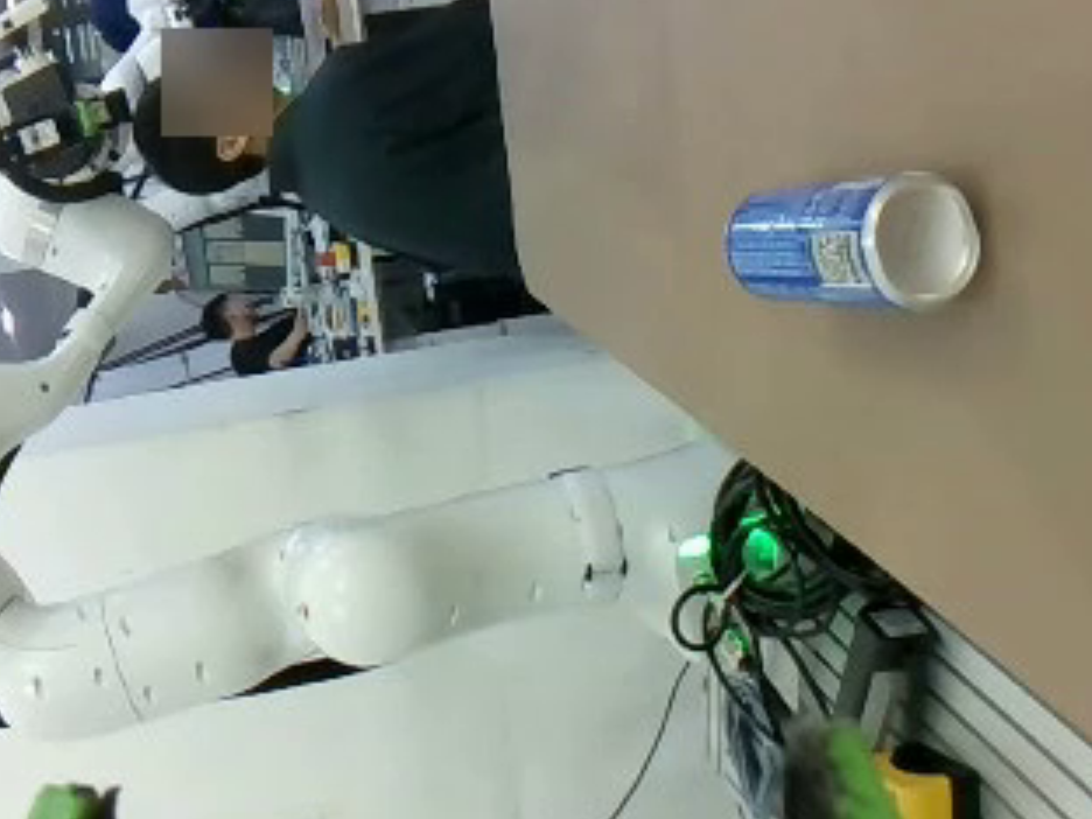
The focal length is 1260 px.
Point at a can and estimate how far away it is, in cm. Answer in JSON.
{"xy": [894, 239], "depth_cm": 46.3}
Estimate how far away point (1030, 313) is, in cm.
43.2
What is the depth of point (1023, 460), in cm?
45.3
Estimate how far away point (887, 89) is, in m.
0.496
